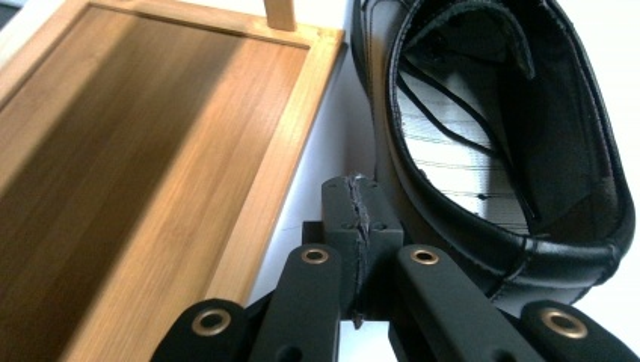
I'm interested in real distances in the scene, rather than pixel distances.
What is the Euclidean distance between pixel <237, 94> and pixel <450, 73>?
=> roughly 14 cm
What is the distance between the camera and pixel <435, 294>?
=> That's 6 cm.
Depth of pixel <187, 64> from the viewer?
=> Around 23 cm.
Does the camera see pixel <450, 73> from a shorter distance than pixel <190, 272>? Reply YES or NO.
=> NO
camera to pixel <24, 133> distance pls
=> 21 cm, roughly.
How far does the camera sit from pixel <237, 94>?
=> Roughly 22 cm from the viewpoint.
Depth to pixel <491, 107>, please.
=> About 21 cm.
